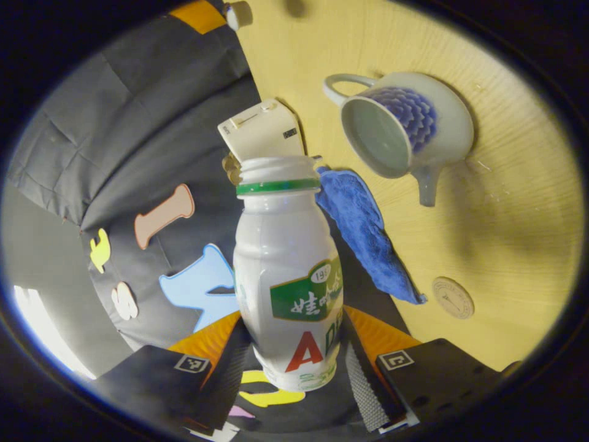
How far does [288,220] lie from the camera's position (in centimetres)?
7.9

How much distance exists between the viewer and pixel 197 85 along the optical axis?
0.425 m

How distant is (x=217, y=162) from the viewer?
0.486 metres

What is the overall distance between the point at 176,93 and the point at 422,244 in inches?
30.20

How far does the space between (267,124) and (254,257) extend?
333 mm

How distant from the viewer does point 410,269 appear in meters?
0.280

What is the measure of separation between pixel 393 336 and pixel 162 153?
2.069ft

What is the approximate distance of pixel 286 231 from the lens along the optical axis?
7.7 centimetres

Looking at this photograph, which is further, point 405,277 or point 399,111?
point 405,277

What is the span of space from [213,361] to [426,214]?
0.234 m

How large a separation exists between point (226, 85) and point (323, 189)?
0.496 m

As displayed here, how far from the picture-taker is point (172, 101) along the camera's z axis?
416 mm

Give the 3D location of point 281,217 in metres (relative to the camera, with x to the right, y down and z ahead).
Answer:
(-0.005, -0.002, 0.079)

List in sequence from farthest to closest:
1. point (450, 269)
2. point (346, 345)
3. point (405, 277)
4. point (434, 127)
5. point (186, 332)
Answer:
point (186, 332), point (405, 277), point (450, 269), point (346, 345), point (434, 127)

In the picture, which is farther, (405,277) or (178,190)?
(178,190)

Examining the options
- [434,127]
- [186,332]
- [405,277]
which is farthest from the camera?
[186,332]

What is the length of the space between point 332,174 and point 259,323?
305 millimetres

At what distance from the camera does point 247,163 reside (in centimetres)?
8.0

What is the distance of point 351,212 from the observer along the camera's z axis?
35.2cm

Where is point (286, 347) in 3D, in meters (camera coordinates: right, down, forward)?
(-0.003, 0.071, 0.079)

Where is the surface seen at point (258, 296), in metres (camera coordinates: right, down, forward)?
(-0.015, 0.035, 0.075)

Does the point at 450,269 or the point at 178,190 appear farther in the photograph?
the point at 178,190

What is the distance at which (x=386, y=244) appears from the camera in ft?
0.982
